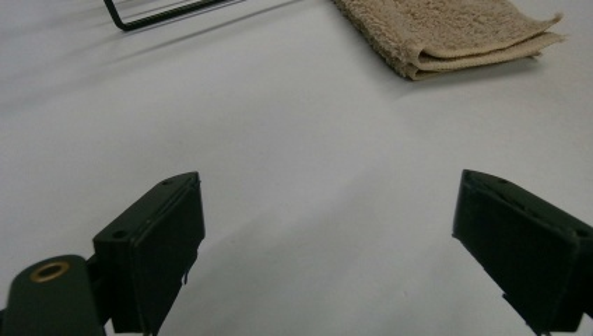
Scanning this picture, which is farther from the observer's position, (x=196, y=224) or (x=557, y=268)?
(x=196, y=224)

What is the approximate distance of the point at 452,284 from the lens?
0.411 ft

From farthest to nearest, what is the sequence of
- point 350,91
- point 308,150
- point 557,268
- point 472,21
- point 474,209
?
point 472,21 > point 350,91 > point 308,150 > point 474,209 > point 557,268

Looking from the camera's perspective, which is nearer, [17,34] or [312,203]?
[312,203]

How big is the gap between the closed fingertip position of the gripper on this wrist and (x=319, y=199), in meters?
0.029

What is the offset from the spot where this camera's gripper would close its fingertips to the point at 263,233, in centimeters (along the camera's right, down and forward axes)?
(-2.4, 2.0, 1.7)

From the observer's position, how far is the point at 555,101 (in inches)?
7.69

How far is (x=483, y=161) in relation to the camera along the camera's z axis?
16.3cm

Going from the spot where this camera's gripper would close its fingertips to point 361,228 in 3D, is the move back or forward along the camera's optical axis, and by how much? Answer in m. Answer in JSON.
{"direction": "forward", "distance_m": 0.022}

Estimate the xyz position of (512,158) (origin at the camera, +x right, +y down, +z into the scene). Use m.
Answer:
(0.118, -0.005, 0.165)

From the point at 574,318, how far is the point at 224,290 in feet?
0.335

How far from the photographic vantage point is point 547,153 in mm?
170

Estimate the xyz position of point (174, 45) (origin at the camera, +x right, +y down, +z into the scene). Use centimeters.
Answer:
(-7.8, -7.8, 19.1)

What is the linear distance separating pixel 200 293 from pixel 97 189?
6.7 cm

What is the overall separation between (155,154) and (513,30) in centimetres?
24.0

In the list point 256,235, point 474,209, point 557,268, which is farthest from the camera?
point 256,235

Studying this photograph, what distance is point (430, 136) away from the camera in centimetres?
16.9

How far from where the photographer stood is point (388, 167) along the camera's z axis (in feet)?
0.508

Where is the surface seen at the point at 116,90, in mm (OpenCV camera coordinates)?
(-100, -43, 167)

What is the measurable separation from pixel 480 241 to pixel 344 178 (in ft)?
0.243

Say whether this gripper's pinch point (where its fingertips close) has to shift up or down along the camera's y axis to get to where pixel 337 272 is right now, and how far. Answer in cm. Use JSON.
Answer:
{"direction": "down", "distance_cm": 3.5}

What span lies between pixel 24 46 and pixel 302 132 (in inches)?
6.81

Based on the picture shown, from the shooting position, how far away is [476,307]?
0.398ft

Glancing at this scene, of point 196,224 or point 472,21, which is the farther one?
point 472,21

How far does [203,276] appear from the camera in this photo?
0.119 meters

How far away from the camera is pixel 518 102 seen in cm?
19.1

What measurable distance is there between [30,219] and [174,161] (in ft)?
0.199
